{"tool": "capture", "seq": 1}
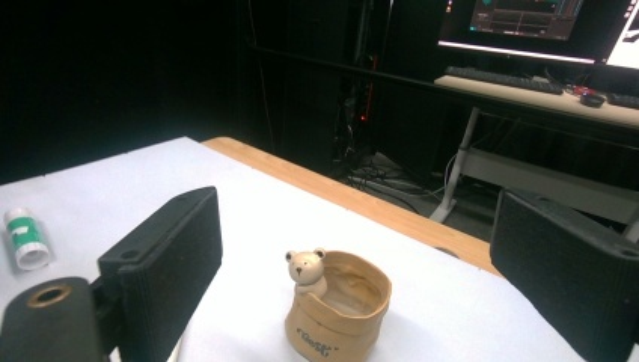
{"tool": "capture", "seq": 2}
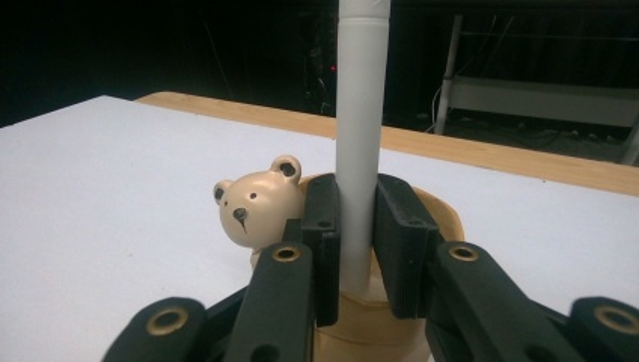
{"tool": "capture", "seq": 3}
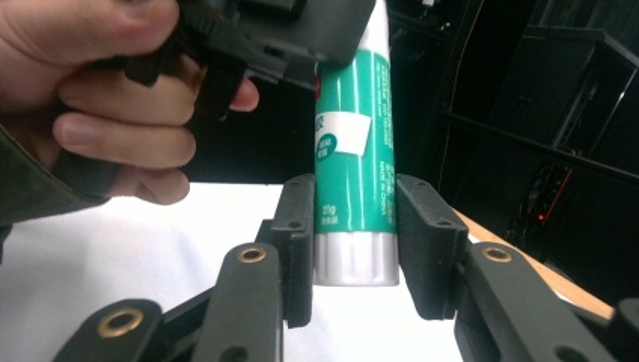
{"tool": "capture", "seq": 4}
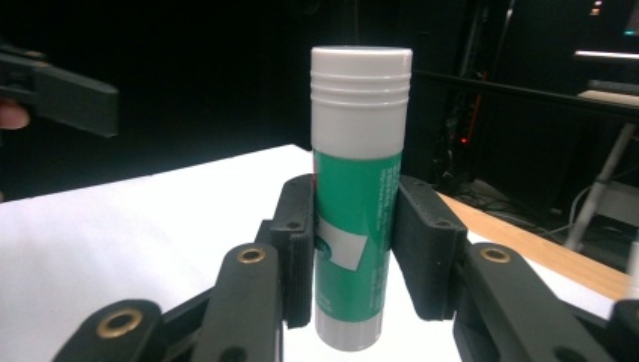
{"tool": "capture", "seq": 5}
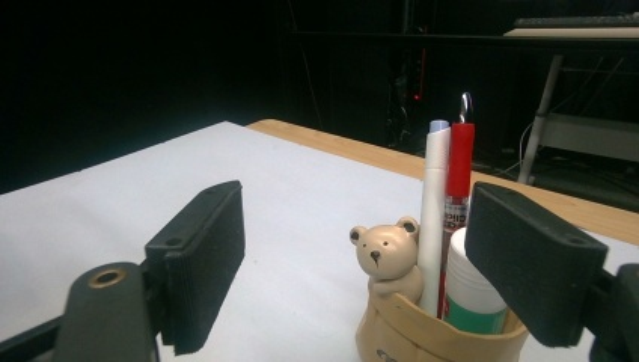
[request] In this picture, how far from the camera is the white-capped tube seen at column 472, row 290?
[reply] 131 mm
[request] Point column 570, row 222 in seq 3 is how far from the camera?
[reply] 1766 mm
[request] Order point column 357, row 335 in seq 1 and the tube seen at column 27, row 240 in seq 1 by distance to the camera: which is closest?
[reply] point column 357, row 335 in seq 1
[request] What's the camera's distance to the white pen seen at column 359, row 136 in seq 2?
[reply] 76 mm
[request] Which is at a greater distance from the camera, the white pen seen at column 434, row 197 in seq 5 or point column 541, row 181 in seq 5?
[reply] point column 541, row 181 in seq 5
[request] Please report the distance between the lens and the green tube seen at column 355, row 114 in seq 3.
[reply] 92 mm
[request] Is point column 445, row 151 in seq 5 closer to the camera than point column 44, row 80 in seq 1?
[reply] yes
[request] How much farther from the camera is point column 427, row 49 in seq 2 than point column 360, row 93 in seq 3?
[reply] 1492 mm
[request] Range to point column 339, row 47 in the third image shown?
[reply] 104 mm
